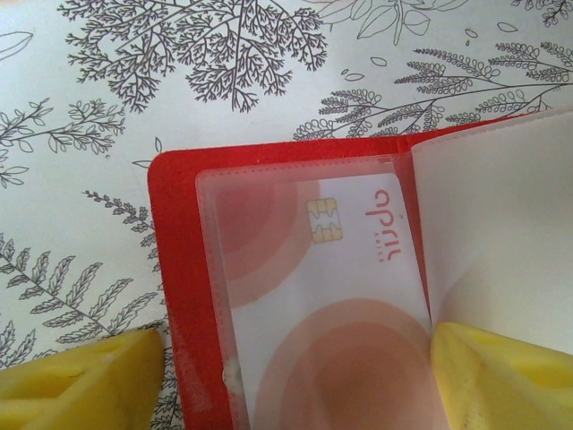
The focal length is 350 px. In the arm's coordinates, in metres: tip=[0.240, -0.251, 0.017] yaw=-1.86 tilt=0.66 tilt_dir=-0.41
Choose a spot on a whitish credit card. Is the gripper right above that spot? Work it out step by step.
Whitish credit card: pixel (340, 296)
Going straight down, the gripper lands at: (296, 343)
Offset right in the picture ≈ 0.010 m
Offset up in the picture ≈ 0.012 m
Picture right, in the arm's axes = (cos(yaw), sin(yaw)) = (cos(-1.86), sin(-1.86)) = (-0.285, -0.958)
Picture up, in the arm's axes = (-sin(yaw), cos(yaw)) = (0.958, -0.285)
Move = offset right × picture right + offset up × picture up = 0.010 × (-0.285, -0.958) + 0.012 × (0.958, -0.285) = (0.009, -0.013) m
New position = tip + move = (0.240, -0.251) + (0.009, -0.013) = (0.249, -0.264) m
Distance to move = √(0.009² + (-0.013)²) = 0.016 m
Lined up (within 0.02 m)? 0.016 < 0.02, so yes
